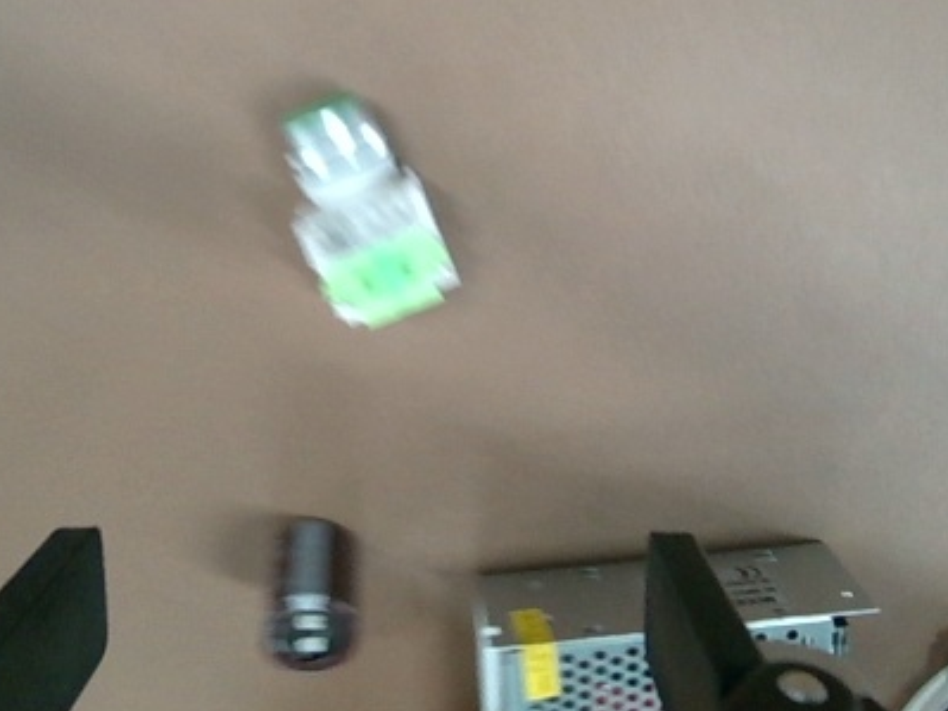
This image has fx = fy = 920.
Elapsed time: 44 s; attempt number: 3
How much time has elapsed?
44 seconds
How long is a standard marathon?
A standard marathon is about 42.2 kilometres long.
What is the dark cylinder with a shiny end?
It looks like an electrolytic capacitor.
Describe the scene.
A plain brown surface holds a clear and green connector-like item, a small dark cylinder and a silver metal box with a perforated side. Black gripper fingers reach in from the lower part of the view, and the image is somewhat blurry.
For my lab report, what is the width of the capacitor at pixel (310, 590) in centimetres? Roughly is fine.
3cm
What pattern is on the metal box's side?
Rows of small round holes
The capacitor at pixel (310, 590) length in centimetres? Roughly is fine.
5cm
